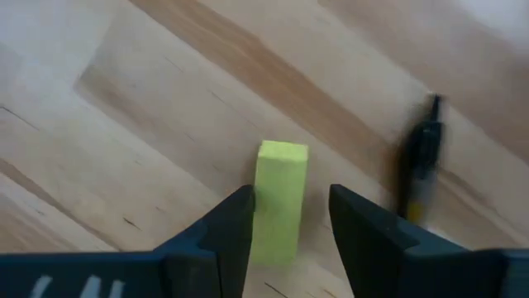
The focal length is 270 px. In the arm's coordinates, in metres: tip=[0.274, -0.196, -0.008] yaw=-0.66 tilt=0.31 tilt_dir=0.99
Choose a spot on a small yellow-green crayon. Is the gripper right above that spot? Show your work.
Small yellow-green crayon: at (279, 201)
Where the gripper would land: (294, 195)
Error right in the image ≈ -0.007 m
Error up in the image ≈ -0.001 m
Image right, in the arm's axes = (cos(yaw), sin(yaw)) = (cos(-0.66), sin(-0.66)) = (0.790, -0.613)
Image up, in the arm's axes = (-sin(yaw), cos(yaw)) = (0.613, 0.790)
Move = error right × image right + error up × image up = -0.007 × (0.790, -0.613) + (-0.001) × (0.613, 0.790) = (-0.006, 0.004) m
Target = tip + move = (0.274, -0.196) + (-0.006, 0.004) = (0.268, -0.192) m
Distance to move = √((-0.006)² + 0.004²) = 0.007 m
Lined up (within 0.02 m)? 0.007 < 0.02, so yes
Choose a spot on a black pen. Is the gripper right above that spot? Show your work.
Black pen: at (421, 157)
Where the gripper would land: (294, 195)
Error right in the image ≈ 0.050 m
Error up in the image ≈ 0.016 m
Image right, in the arm's axes = (cos(yaw), sin(yaw)) = (cos(-0.66), sin(-0.66)) = (0.790, -0.613)
Image up, in the arm's axes = (-sin(yaw), cos(yaw)) = (0.613, 0.790)
Move = error right × image right + error up × image up = 0.050 × (0.790, -0.613) + 0.016 × (0.613, 0.790) = (0.049, -0.018) m
Target = tip + move = (0.274, -0.196) + (0.049, -0.018) = (0.323, -0.214) m
Distance to move = √(0.049² + (-0.018)²) = 0.052 m
Lined up (within 0.02 m)? 0.052 ≥ 0.02, so no
